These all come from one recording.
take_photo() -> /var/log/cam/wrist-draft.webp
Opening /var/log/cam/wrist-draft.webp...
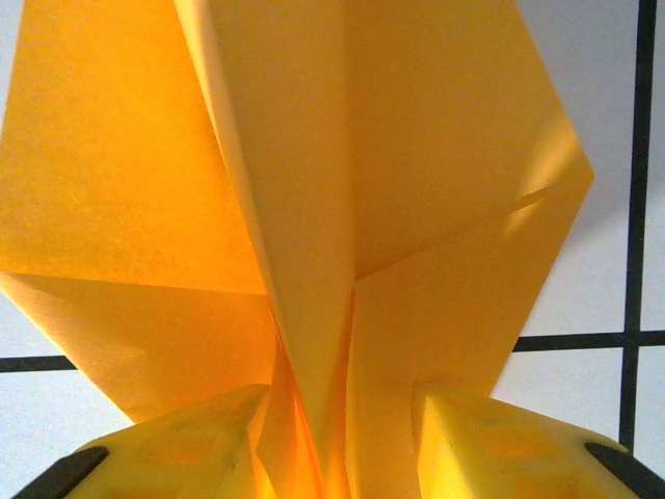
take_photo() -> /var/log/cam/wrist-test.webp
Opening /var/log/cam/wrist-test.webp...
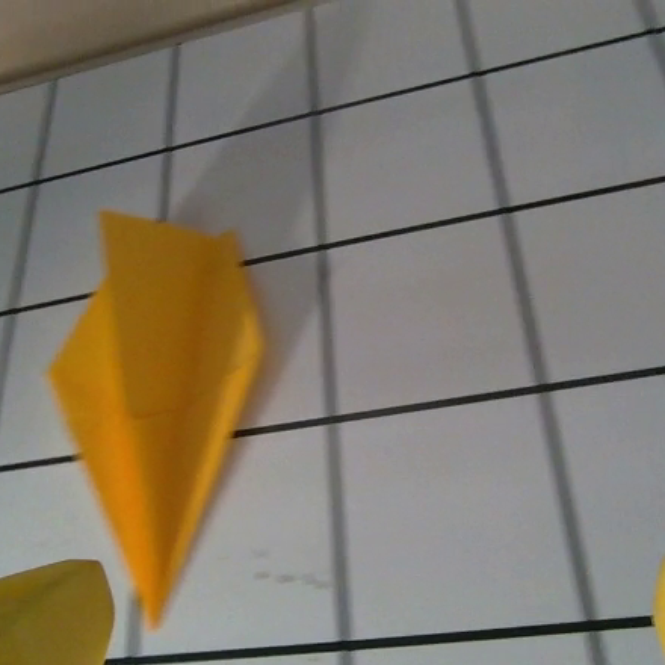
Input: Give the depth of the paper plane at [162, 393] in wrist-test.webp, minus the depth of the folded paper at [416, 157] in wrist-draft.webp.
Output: 7.8 in.
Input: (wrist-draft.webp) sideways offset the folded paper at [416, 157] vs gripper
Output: 0.7 in to the right.
